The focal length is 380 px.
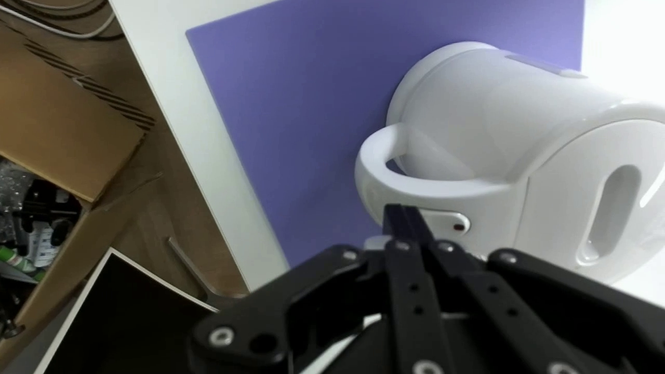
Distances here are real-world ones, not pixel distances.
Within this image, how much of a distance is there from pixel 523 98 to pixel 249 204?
0.25 meters

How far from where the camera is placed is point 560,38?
0.34m

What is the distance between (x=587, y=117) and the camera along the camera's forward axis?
0.583 feet

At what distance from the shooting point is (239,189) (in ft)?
1.19

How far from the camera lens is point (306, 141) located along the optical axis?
34.8 centimetres

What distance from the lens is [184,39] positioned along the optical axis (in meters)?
0.29

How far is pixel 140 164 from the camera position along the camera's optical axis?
1.05 m

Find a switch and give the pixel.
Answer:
(447,222)

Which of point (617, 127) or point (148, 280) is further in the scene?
point (148, 280)

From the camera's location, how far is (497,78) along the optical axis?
240mm

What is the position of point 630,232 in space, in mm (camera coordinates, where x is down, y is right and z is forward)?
(24, 160, 206)

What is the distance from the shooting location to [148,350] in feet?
3.02

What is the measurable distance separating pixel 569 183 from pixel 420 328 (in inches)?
5.78

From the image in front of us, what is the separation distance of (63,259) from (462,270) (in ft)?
2.43

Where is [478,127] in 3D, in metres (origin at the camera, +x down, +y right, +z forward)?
(-0.037, 0.086, 0.226)

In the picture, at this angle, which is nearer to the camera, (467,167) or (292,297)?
(292,297)

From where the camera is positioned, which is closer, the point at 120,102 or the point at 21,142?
the point at 21,142

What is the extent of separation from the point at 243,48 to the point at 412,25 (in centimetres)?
14.0
